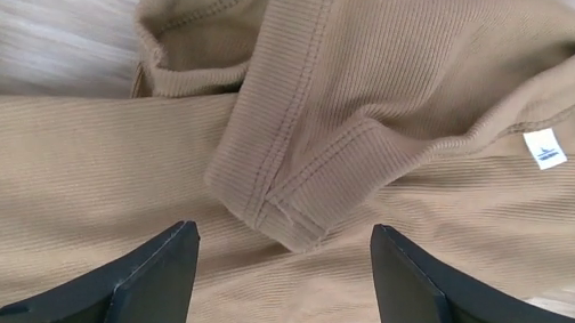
[request] Is the robot's tool lined up with the ribbed cloth at (402, 56), allowing 3 cm of error?
[reply] No
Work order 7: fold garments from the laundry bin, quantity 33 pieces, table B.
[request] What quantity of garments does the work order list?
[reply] 33 pieces
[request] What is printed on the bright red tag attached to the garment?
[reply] The tag is white, not red, and it has a small dark blue mark on it.
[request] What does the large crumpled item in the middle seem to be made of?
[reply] It seems to be made of a soft, finely ribbed knit fabric.
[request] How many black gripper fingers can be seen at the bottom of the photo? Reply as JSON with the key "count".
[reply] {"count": 2}
